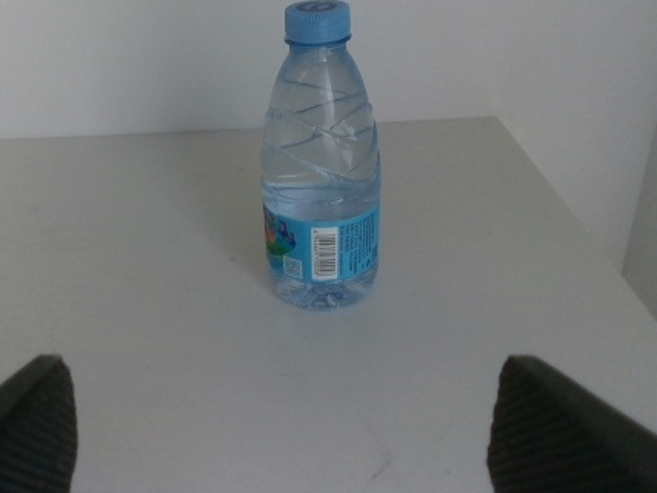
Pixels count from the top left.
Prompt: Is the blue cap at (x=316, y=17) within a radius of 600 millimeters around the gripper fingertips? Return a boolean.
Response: True

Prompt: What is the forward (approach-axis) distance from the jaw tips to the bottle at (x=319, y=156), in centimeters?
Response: Approx. 24.1 centimeters

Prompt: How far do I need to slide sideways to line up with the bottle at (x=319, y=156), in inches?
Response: Right 1.1 inches

